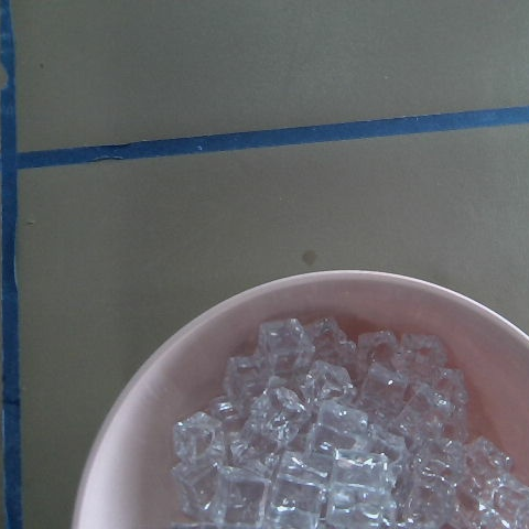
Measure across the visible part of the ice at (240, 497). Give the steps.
Real span ≈ 2.4 cm
Edges: (215, 493), (266, 502)
Apparent span = √((266 - 215)² + (502 - 493)²) = 52 px
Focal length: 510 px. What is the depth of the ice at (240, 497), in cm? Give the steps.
Distance from the camera = focal length · real span / apparent span = 510 · 2.4 / 52 = 23.5 cm
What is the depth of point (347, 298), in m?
0.212
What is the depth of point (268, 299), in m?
0.201
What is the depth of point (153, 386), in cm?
20.4
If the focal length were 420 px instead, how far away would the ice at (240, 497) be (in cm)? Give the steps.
Distance from the camera = focal length · real span / apparent span = 420 · 2.4 / 52 = 19.4 cm
